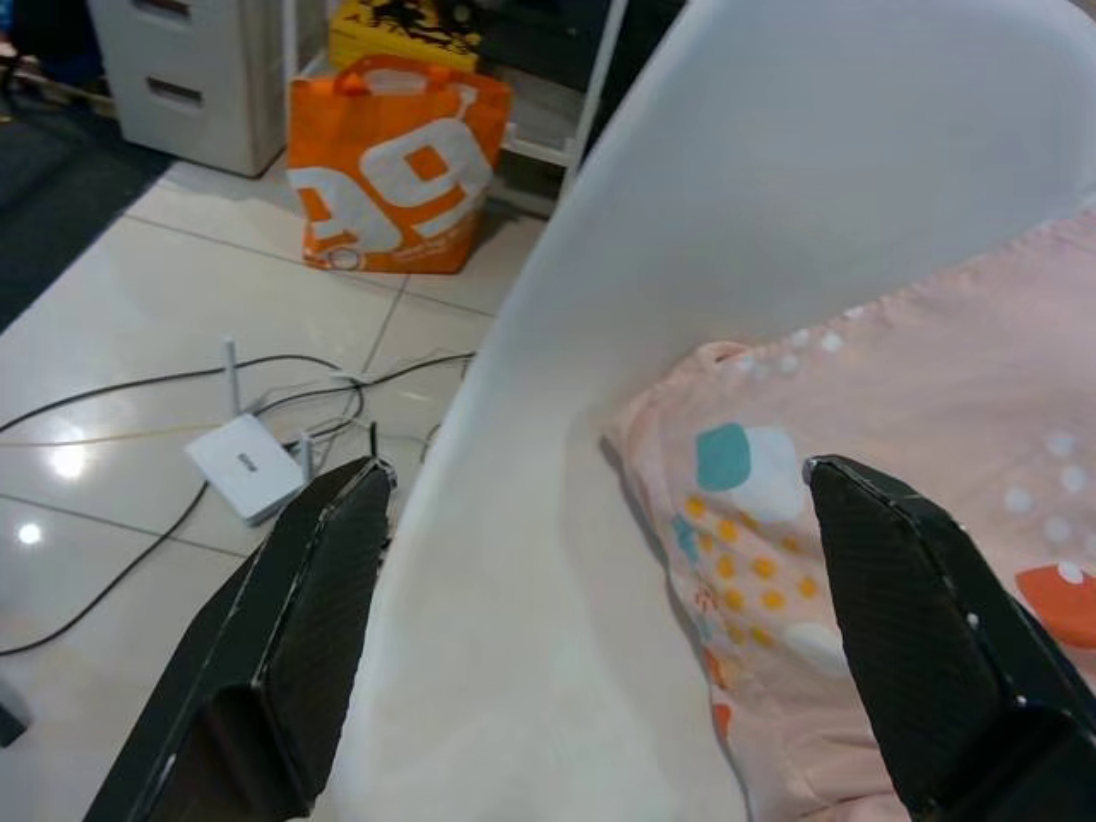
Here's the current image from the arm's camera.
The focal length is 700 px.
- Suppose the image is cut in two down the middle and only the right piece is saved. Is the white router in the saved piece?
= no
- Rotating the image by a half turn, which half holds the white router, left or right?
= right
